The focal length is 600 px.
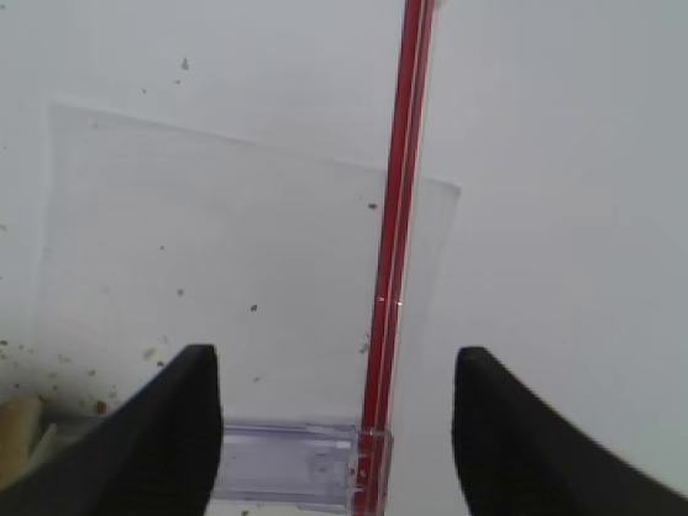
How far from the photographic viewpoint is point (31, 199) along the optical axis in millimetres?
226

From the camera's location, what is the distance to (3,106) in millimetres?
217

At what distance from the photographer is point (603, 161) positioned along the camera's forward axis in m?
0.238

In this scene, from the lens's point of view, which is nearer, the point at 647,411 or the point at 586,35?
the point at 586,35

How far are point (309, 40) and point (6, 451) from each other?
6.77 inches

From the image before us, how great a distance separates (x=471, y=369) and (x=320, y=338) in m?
0.145

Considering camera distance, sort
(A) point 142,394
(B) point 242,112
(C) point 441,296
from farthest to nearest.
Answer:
1. (C) point 441,296
2. (B) point 242,112
3. (A) point 142,394

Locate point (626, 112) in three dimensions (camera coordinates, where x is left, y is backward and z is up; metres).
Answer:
(-0.110, -0.234, 0.057)

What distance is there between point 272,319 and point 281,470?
6.7 cm

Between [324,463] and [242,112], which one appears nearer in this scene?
[242,112]

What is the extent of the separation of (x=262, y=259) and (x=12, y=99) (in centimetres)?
10.7

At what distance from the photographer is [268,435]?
257mm

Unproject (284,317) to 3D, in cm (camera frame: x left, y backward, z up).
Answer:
(2.4, -24.5, -2.4)

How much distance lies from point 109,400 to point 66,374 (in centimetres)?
2.0

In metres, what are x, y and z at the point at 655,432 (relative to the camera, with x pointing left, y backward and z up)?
(-0.135, -0.270, -0.076)

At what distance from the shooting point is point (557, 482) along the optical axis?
75 mm

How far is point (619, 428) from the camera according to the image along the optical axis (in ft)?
0.880

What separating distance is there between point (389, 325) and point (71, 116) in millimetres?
146

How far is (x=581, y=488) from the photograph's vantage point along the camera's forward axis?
0.073m

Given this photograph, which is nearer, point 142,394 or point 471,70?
point 142,394

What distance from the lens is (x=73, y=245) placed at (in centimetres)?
23.1

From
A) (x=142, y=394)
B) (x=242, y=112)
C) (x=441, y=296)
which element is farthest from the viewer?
(x=441, y=296)

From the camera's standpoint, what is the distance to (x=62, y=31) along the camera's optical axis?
212mm
